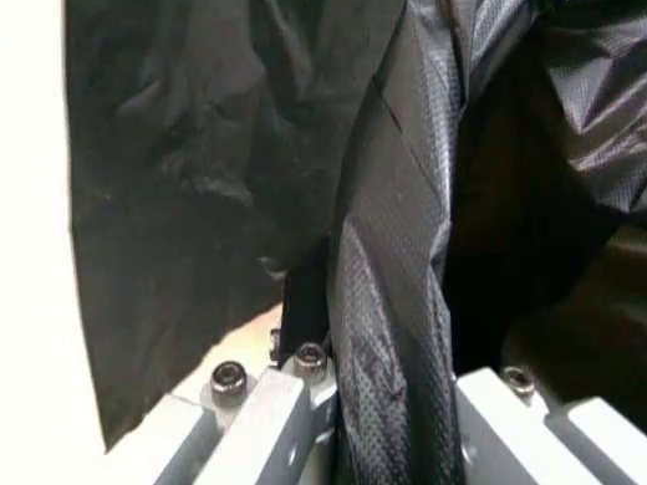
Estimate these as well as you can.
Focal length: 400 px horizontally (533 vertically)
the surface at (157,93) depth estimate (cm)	18.8
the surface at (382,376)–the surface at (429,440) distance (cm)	1.4
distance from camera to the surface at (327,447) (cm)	8.9
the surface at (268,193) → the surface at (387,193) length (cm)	20.6
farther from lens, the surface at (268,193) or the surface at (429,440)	surface at (268,193)
